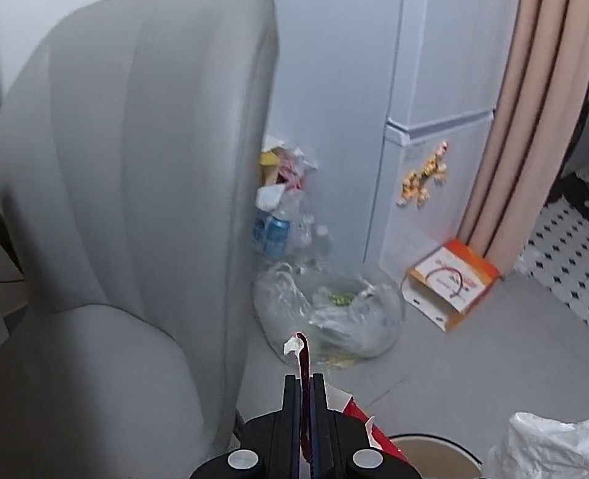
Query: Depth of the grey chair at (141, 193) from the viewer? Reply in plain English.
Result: It's 0.414m away.
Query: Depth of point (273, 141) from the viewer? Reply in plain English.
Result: It's 1.099m away.
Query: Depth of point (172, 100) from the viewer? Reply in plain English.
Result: It's 0.341m away.
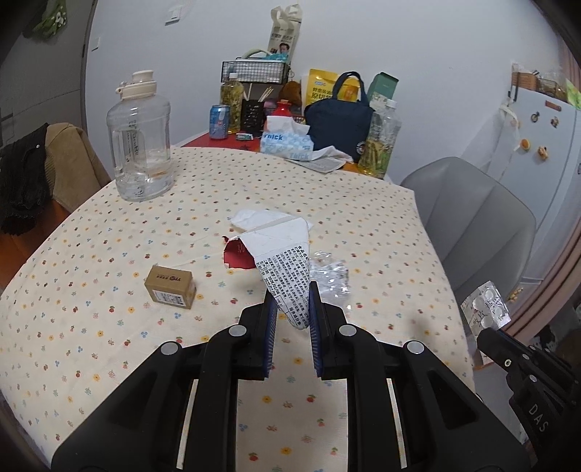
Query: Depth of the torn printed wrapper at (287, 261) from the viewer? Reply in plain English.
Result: It's 0.118m away.
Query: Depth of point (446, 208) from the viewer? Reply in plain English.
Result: It's 0.552m away.
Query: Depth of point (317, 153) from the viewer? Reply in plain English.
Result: It's 0.612m away.
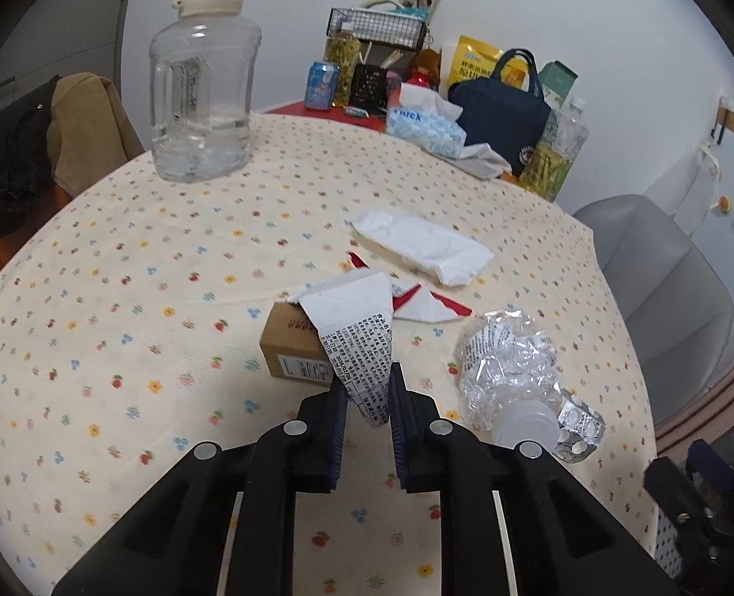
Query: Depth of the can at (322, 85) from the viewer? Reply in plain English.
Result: It's 0.494m away.
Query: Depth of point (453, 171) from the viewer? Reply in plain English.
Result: It's 0.420m away.
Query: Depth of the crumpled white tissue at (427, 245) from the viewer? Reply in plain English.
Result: It's 0.217m away.
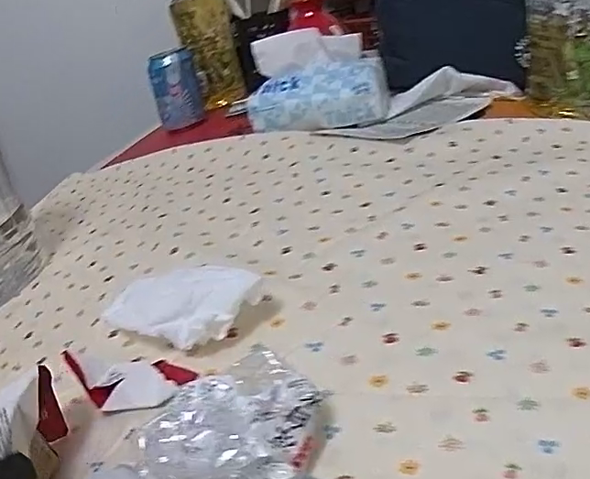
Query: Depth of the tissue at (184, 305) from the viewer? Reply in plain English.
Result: It's 0.301m away.
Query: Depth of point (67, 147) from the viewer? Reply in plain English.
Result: It's 1.321m away.
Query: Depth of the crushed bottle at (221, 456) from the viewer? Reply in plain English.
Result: It's 0.189m away.
